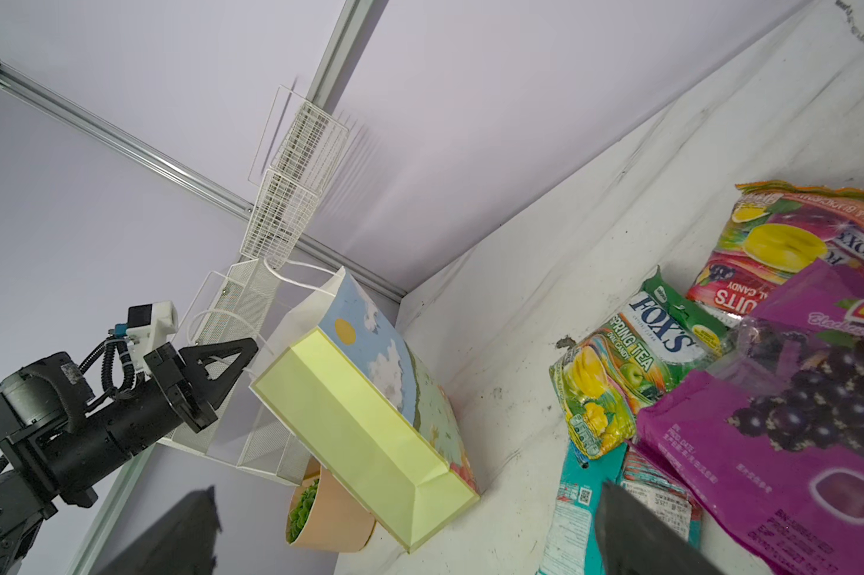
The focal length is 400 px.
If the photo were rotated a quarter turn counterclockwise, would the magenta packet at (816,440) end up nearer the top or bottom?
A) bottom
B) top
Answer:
B
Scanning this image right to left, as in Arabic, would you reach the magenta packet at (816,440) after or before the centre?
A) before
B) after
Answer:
A
